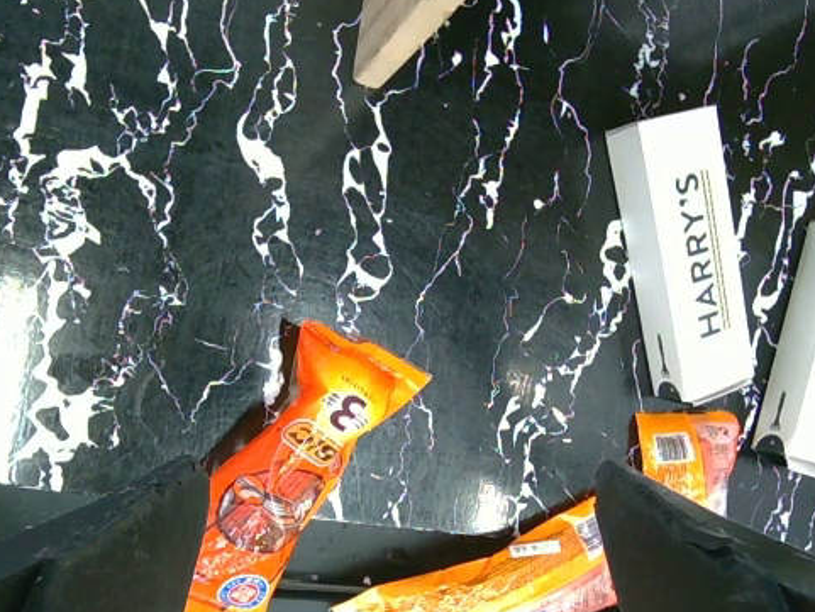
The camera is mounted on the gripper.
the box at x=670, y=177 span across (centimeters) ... 6.3
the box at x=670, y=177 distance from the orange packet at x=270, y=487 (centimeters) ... 27.6
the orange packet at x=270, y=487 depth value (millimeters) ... 305
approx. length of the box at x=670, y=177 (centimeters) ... 16.7
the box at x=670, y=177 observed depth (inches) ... 14.6
